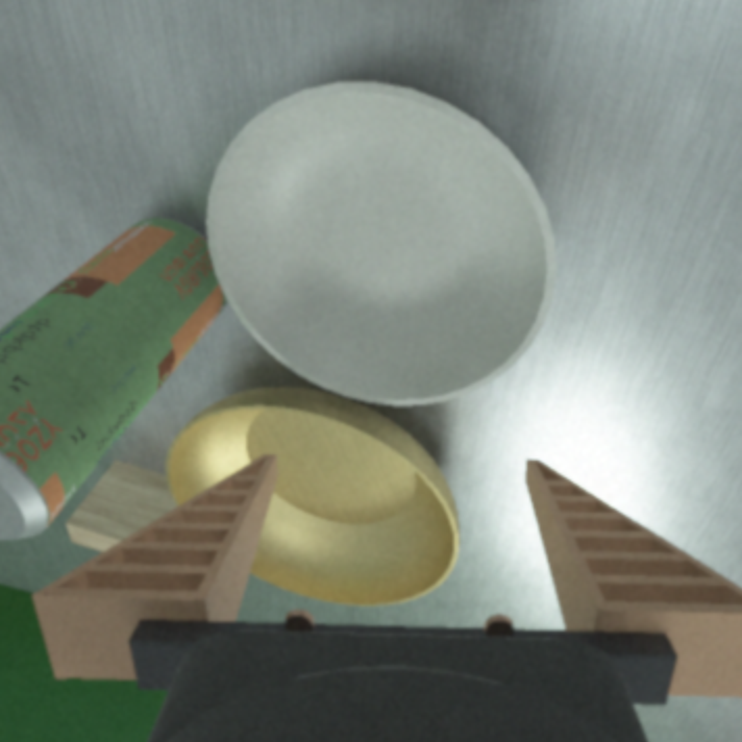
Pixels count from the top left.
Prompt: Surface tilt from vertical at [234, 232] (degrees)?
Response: 34°

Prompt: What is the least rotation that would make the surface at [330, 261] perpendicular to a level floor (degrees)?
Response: 90°

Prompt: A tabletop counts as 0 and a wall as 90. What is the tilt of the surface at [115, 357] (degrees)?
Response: 90°

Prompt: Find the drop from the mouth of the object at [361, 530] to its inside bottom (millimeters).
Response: 36 mm

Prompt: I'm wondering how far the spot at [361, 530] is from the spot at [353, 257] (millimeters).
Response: 184 mm

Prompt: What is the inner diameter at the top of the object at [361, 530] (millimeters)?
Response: 152 mm

